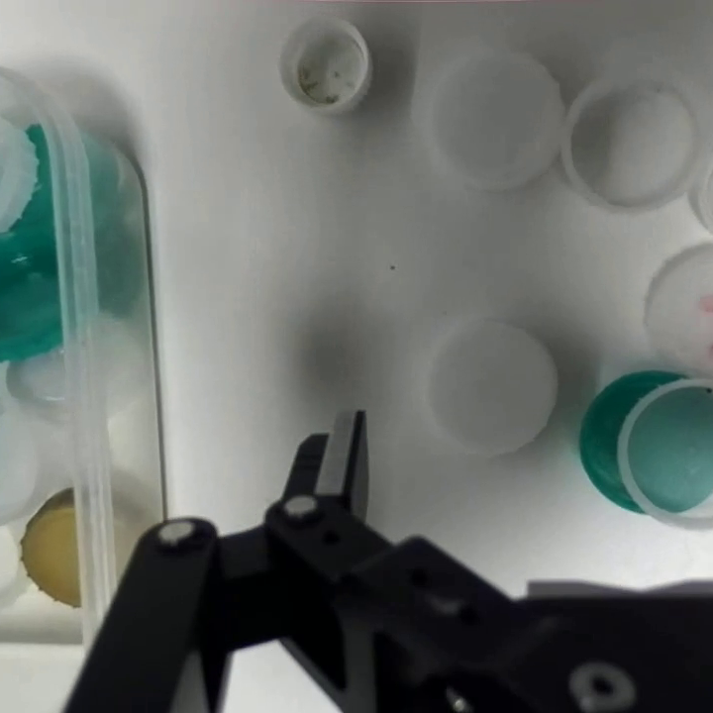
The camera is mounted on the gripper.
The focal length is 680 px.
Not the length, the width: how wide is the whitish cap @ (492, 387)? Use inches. 1.5in
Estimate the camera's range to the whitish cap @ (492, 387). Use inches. 7.7in
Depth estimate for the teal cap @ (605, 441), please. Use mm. 191mm
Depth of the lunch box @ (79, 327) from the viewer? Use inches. 6.9in
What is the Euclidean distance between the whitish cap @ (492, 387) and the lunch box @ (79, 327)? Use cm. 11.3cm
